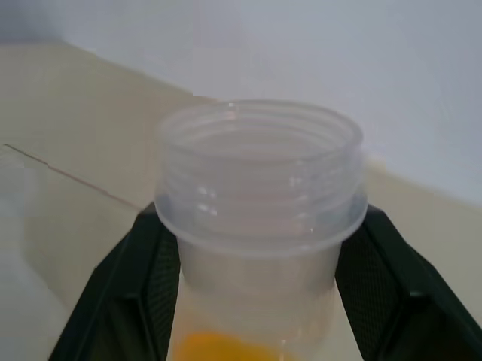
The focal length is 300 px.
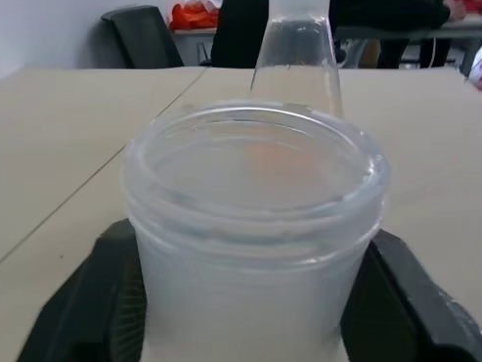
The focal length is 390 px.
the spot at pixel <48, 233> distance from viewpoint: 27.3 centimeters.
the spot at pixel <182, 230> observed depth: 6.3 centimeters.
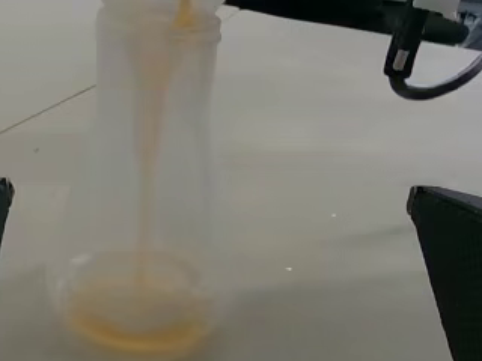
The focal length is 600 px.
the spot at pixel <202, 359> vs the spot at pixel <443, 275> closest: The spot at pixel <443, 275>.
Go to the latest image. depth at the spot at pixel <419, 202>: 10.5 centimeters.
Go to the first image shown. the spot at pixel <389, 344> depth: 6.3 centimeters.
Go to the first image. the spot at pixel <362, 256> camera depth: 6.8 centimeters.
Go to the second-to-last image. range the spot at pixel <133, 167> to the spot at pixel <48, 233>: 24.1 centimeters.
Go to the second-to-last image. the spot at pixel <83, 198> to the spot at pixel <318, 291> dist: 28.6 centimeters.
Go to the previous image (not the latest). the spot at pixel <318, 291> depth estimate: 6.8 centimeters.
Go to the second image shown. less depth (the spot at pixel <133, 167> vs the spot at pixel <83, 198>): The spot at pixel <133, 167>.
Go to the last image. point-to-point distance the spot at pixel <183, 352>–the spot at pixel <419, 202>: 15.7 centimeters.
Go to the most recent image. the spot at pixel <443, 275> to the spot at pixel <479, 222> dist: 1.4 centimeters.
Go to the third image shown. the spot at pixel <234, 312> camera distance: 26.7 centimeters.
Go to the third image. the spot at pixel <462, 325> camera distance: 9.0 centimeters.
